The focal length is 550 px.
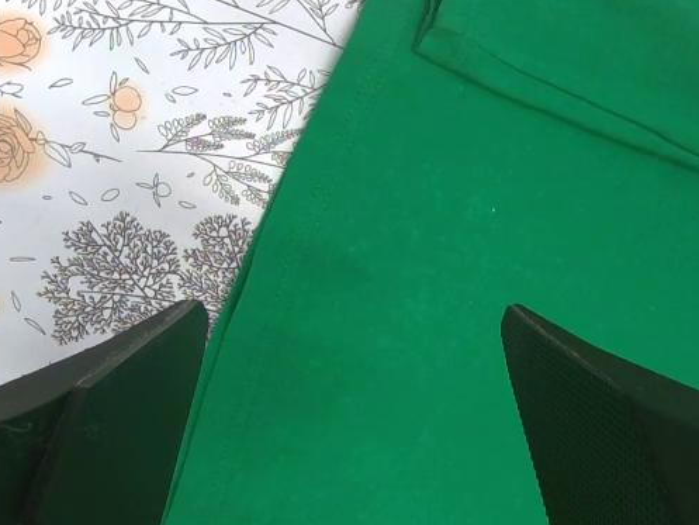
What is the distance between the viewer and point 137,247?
21.9 cm

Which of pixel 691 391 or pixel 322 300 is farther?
pixel 322 300

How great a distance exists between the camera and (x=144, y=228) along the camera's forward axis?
0.716ft

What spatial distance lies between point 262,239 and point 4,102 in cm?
10.8

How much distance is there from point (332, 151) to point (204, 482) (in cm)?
15.0

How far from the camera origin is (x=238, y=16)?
0.212 metres

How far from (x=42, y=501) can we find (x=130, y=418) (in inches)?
1.11

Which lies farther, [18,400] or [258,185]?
[258,185]

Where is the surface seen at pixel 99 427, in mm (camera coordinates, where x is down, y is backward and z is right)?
(27, -92, -42)

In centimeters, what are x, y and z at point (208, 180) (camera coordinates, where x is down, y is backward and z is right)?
(-3.3, -21.9, -5.6)

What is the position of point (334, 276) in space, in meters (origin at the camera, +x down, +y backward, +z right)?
(0.006, -0.232, -0.006)

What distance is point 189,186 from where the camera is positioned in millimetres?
219

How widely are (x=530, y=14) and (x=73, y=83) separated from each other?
0.607 ft

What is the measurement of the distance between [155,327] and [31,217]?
0.124 meters

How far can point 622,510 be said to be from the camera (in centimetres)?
8.3

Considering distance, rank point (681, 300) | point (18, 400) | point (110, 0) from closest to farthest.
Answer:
point (18, 400) → point (110, 0) → point (681, 300)

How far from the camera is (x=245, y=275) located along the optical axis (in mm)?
227

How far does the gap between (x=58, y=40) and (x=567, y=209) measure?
21.8 cm

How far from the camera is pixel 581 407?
9.7 cm

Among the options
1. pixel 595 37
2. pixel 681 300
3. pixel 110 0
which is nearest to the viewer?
pixel 110 0

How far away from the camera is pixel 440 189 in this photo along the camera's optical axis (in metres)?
0.233

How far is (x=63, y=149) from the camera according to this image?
209mm
